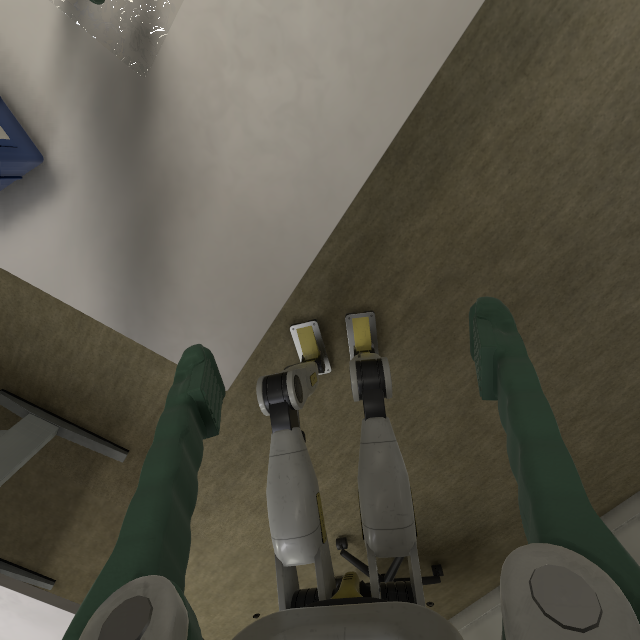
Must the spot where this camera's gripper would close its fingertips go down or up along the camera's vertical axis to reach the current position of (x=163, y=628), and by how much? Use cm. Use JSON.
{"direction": "down", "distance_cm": 4.0}

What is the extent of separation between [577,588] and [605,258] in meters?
1.43

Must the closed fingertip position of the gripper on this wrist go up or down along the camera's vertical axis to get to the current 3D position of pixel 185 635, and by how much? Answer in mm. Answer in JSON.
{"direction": "down", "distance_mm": 45}

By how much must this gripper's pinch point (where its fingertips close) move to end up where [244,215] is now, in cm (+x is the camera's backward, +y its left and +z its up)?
(-24.6, 10.1, 14.2)

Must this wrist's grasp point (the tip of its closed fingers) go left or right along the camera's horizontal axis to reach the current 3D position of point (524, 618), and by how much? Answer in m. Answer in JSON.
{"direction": "right", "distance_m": 0.022}

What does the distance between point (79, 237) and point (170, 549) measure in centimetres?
47.2

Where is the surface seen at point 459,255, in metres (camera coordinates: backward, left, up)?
(-1.159, -0.465, 0.215)

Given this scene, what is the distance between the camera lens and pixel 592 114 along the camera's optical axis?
98.7cm

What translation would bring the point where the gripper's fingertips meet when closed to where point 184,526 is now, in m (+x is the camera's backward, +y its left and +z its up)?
(0.075, 0.049, -0.045)

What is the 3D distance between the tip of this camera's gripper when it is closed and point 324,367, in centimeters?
110.4

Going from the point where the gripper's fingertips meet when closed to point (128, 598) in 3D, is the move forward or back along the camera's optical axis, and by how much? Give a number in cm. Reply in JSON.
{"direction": "back", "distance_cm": 10.8}

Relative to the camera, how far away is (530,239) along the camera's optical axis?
1.13 metres

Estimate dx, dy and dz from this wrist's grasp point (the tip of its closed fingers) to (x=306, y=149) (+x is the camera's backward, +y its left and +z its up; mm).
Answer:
(-214, 25, 206)

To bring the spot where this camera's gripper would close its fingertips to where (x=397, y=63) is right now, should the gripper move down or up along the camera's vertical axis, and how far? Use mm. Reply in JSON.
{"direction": "up", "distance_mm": 277}

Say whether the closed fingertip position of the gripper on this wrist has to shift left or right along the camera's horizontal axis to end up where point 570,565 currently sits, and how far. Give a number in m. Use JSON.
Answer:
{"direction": "right", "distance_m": 0.033}

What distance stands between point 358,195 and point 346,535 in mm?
1586

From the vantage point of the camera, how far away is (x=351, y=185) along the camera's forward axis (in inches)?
15.84

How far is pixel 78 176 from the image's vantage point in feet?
1.35

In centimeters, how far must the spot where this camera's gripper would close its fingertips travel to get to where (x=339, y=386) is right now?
123.4

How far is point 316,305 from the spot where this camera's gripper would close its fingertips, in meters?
1.08
